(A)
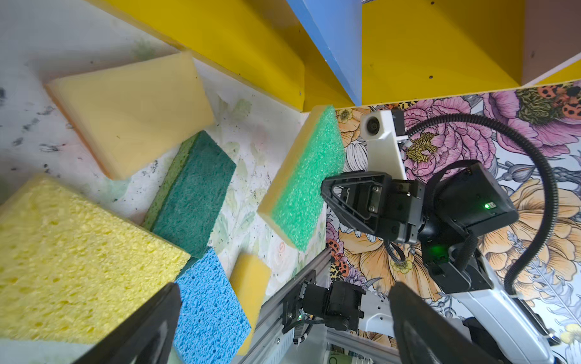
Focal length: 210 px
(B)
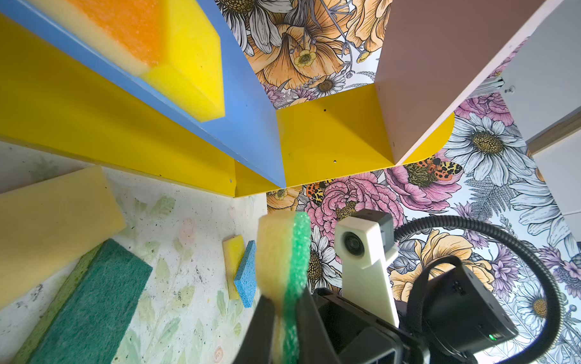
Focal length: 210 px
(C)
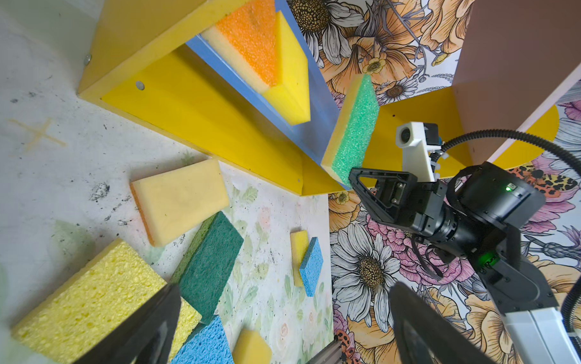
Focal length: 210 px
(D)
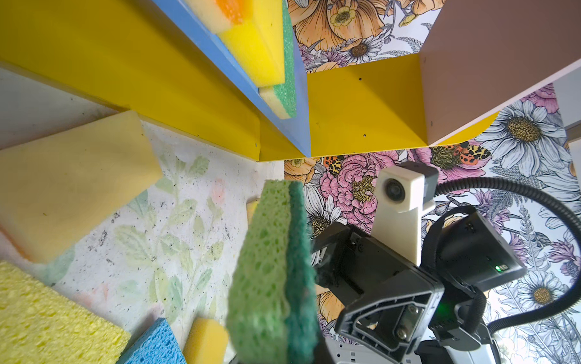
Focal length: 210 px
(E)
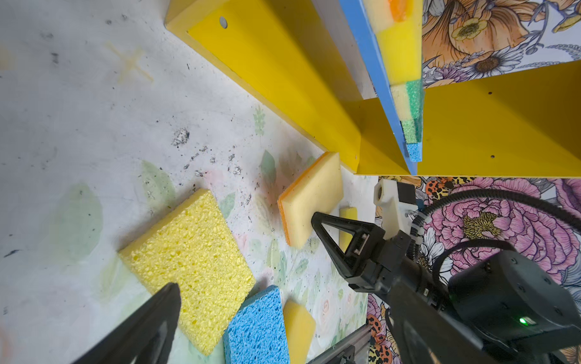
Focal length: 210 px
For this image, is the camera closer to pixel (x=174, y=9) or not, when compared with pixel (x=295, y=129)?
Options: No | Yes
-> Yes
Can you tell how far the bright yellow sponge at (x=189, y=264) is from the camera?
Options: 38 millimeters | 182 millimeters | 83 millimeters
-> 182 millimeters
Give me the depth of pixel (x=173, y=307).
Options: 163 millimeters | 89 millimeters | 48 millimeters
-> 89 millimeters
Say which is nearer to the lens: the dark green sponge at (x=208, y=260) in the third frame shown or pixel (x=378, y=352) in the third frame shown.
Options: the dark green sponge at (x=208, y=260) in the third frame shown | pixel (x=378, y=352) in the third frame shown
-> the dark green sponge at (x=208, y=260) in the third frame shown
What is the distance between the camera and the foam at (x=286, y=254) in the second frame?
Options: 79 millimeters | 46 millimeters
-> 79 millimeters
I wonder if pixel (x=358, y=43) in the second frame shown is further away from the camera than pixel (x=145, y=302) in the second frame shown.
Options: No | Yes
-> Yes
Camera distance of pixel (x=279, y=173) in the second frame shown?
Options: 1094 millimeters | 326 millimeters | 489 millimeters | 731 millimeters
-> 489 millimeters
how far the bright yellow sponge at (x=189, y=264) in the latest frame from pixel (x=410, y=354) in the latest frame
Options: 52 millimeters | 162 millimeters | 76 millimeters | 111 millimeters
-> 162 millimeters
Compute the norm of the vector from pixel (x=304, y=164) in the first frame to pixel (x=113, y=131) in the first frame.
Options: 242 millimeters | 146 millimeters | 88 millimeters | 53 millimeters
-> 146 millimeters
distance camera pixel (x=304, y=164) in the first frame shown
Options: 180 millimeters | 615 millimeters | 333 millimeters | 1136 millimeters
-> 180 millimeters
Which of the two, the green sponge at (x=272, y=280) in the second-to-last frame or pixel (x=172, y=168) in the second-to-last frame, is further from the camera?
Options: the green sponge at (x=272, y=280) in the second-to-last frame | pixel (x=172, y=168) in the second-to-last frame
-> pixel (x=172, y=168) in the second-to-last frame
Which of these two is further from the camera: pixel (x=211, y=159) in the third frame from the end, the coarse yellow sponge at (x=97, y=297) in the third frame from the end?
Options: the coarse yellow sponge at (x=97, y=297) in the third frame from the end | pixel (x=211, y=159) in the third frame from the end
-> pixel (x=211, y=159) in the third frame from the end
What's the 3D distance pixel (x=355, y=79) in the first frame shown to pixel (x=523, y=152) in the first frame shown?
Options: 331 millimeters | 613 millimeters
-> 613 millimeters
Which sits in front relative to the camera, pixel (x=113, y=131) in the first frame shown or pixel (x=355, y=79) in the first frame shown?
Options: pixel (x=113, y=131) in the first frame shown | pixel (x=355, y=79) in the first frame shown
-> pixel (x=113, y=131) in the first frame shown
